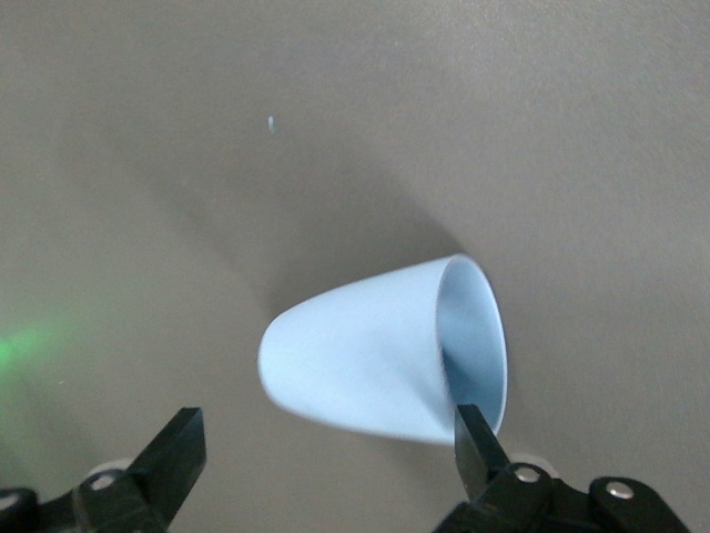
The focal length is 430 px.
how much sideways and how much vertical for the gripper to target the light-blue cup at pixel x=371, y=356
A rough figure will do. Move 1 inch to the right and 1 inch up to align with the light-blue cup at pixel x=371, y=356.
